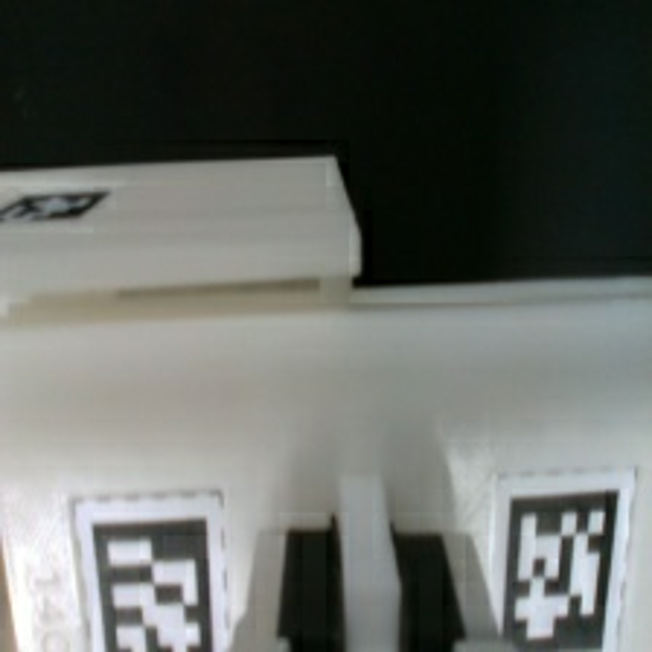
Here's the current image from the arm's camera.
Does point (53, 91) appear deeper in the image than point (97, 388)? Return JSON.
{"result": true}
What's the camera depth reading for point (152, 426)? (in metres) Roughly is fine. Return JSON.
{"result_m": 0.08}
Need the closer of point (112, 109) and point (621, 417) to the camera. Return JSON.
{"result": "point (621, 417)"}
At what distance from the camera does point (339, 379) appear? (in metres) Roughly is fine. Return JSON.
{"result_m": 0.08}
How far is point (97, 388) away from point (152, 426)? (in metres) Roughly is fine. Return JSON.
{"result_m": 0.01}
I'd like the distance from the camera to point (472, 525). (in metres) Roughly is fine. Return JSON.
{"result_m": 0.08}
